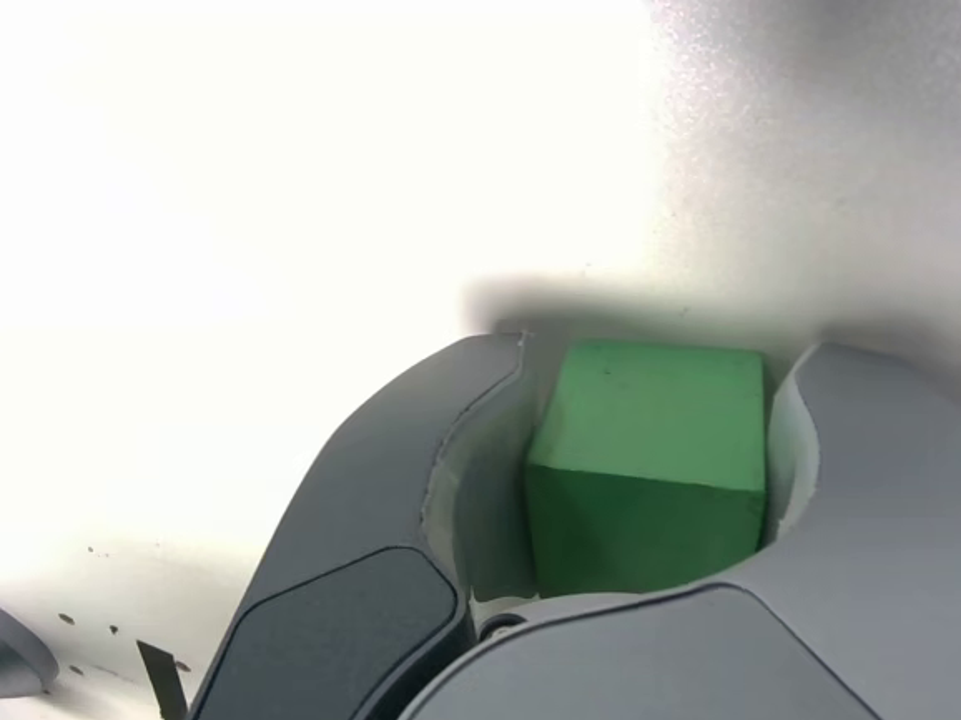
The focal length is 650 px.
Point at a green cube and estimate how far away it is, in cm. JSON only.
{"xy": [649, 451], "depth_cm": 10.8}
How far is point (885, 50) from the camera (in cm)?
9.5
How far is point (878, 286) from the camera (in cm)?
11.6
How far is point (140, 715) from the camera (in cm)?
38.3
